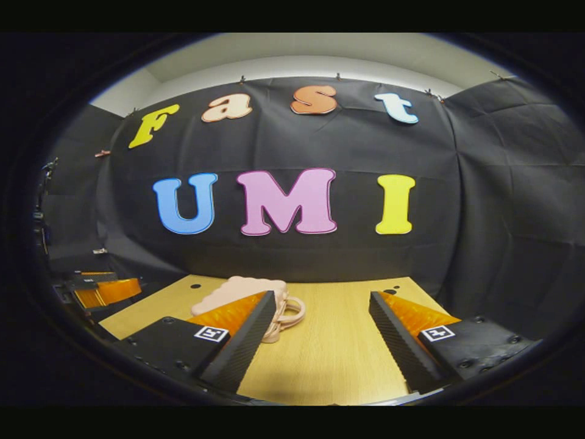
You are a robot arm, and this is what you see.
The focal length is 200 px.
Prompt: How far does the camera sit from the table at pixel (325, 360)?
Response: 14.3 inches

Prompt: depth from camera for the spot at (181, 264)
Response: 32.3 inches

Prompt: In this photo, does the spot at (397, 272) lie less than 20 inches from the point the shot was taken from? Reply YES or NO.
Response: NO

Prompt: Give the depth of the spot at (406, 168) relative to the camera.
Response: 27.6 inches

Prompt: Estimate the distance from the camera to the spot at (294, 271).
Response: 31.7 inches

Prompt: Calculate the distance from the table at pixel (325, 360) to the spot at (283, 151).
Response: 31.7 inches

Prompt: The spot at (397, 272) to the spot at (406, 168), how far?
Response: 21.4 inches

